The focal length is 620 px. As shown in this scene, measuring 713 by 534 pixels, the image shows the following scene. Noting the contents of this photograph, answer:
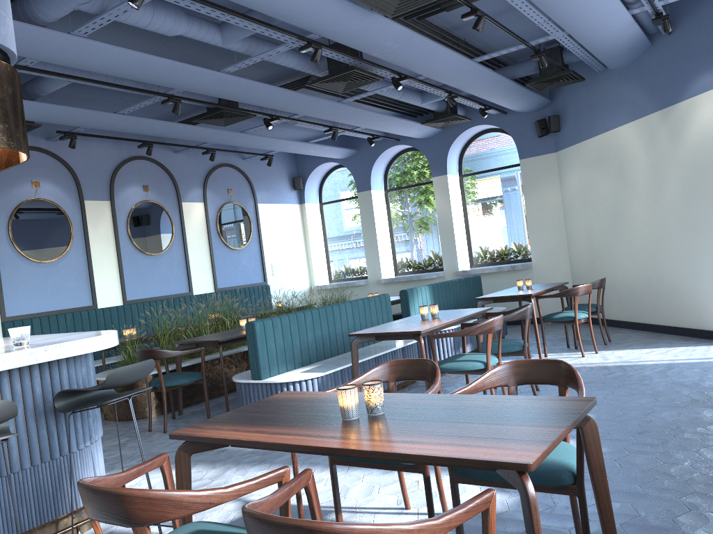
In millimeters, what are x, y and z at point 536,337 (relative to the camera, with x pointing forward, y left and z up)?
(6862, -2000, -785)

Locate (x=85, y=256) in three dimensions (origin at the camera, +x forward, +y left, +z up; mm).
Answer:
(8601, 3768, 150)

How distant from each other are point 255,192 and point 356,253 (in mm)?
2404

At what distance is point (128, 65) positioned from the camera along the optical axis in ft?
18.6

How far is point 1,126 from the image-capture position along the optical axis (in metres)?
3.41

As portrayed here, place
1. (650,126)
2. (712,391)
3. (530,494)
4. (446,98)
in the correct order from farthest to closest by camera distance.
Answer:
(446,98) → (650,126) → (712,391) → (530,494)

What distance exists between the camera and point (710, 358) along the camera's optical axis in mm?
5949

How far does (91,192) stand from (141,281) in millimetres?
1491

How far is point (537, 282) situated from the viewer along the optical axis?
997 centimetres

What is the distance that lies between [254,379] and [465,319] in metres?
2.00

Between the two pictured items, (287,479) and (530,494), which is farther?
(287,479)

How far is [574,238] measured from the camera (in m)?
9.43

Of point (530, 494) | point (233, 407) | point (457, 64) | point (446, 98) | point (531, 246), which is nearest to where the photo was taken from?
point (530, 494)

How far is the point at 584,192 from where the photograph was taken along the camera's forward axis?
9.02m

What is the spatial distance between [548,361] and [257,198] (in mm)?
9360

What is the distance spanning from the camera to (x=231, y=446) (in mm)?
2425

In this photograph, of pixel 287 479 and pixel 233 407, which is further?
pixel 233 407

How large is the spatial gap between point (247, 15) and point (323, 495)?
381 centimetres

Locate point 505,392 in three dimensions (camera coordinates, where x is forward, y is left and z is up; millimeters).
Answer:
(4869, -1172, -991)

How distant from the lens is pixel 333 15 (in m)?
5.12

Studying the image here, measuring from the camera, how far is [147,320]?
922 centimetres

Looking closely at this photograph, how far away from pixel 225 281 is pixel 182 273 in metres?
0.92

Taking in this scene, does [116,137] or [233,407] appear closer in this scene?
[233,407]
